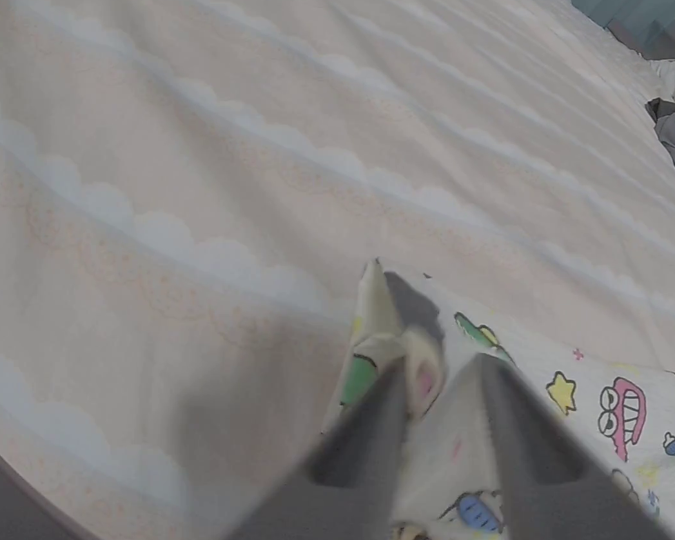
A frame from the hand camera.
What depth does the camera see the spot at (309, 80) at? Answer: Seen from the camera, the spot at (309, 80) lies at a depth of 184 mm.
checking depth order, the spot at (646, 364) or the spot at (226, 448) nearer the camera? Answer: In the depth comparison of the spot at (646, 364) and the spot at (226, 448), the closer one is the spot at (226, 448).
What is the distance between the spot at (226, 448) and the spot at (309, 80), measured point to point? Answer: The Euclidean distance from the spot at (226, 448) to the spot at (309, 80) measures 185 mm.
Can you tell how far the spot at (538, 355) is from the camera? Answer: The spot at (538, 355) lies at roughly 147 mm from the camera.
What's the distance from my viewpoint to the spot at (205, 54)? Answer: The spot at (205, 54) sits 170 mm from the camera.
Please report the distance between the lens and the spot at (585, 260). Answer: The camera is separated from the spot at (585, 260) by 194 mm.
